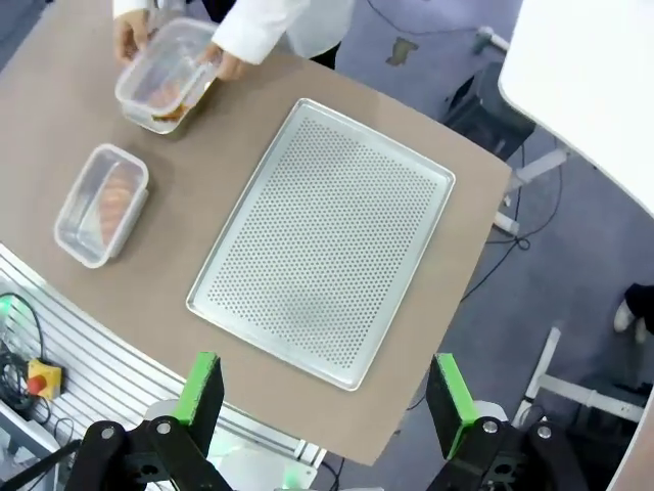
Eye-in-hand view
How much extra distance from the camera does point (568, 331) have compared with point (254, 37)? Reply in plain English.

Something like 104.6 cm.

How much extra distance from the camera does point (579, 317) have compared with point (301, 164)? Reply in plain English.

Something like 92.0 cm.

If I drew a straight line from point (568, 331) to point (170, 244), how long would it be? Reply in plain English.

Close to 175.9 cm.

What's the range from the camera to point (308, 407)? Reply in plain English.

56.8 cm, roughly.

please estimate depth for point (170, 244)
Reply in plain English.

Somewhere near 58.0 cm.

What's the camera depth reading for point (221, 76)? Reply in plain English.

Looks like 51.2 cm.

Could you tell me how far apart point (221, 76) and point (301, 164) really are? Reply in plain English.

I'd say 19.8 cm.

